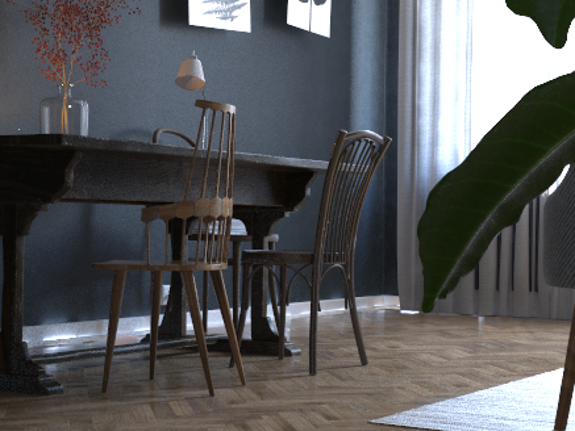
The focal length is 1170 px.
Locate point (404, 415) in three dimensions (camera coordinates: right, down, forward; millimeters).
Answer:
(303, 519, 3001)

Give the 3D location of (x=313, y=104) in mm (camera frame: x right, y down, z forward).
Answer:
(147, -608, 6411)

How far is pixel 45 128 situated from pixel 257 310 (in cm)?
104

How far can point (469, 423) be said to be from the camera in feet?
9.42

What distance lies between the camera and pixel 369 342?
4947 mm

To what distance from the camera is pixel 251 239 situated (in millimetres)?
4513

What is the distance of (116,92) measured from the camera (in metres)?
5.14

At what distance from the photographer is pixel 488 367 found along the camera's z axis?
4072 mm

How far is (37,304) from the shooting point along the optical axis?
4.78 meters

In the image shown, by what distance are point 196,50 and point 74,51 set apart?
2.61ft

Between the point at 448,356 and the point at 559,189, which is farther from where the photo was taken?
the point at 448,356

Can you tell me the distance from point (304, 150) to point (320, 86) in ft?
1.29

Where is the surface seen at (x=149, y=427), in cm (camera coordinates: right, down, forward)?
(-33, 51, 285)

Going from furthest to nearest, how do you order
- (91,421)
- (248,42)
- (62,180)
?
(248,42)
(62,180)
(91,421)

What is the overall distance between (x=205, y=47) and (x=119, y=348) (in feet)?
6.49

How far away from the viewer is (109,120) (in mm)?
5109

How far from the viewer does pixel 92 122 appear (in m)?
5.03

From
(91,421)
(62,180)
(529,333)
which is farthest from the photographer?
(529,333)

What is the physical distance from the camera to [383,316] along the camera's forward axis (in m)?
6.41

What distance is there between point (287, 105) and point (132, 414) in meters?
3.36

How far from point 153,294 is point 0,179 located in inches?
22.6

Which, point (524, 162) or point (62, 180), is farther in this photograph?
point (62, 180)

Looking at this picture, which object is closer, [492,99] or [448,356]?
[448,356]
